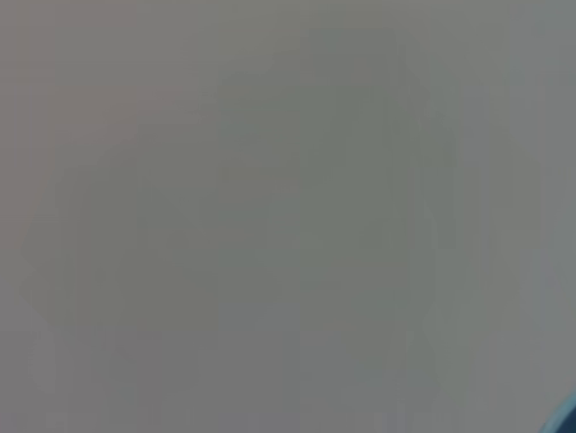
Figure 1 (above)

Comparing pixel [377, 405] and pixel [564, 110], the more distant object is pixel [564, 110].
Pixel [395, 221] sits thirty-five centimetres from the camera.
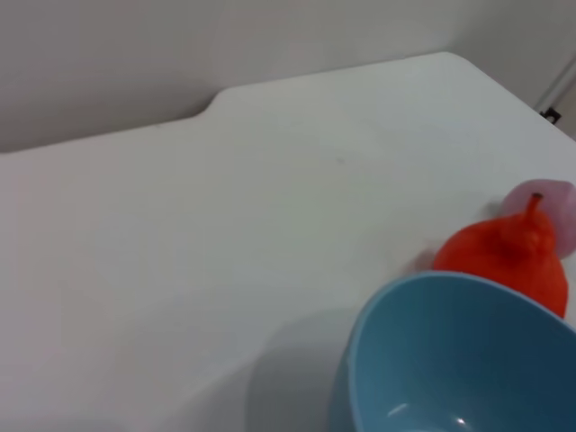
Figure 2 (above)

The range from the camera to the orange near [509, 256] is thirty-three centimetres.
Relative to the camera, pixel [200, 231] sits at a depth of thirty-one centimetres.
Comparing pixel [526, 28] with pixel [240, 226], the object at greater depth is pixel [526, 28].
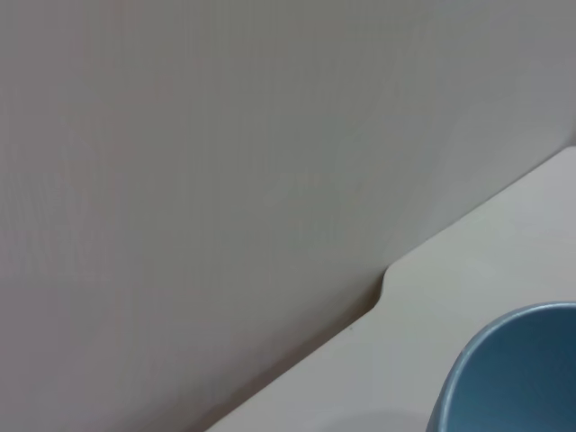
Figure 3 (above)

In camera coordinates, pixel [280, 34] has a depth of twenty-six centimetres.
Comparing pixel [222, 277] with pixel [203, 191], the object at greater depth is pixel [222, 277].
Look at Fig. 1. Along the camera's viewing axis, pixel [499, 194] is forty centimetres out.
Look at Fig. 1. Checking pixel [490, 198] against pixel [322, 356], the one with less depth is pixel [322, 356].
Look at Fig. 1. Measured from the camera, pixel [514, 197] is forty-one centimetres away.
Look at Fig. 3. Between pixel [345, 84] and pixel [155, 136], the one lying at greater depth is pixel [345, 84].
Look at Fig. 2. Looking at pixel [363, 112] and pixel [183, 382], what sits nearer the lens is pixel [183, 382].
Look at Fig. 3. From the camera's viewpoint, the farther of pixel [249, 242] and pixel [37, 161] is pixel [249, 242].
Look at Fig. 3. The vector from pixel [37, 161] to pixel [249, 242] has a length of fourteen centimetres.
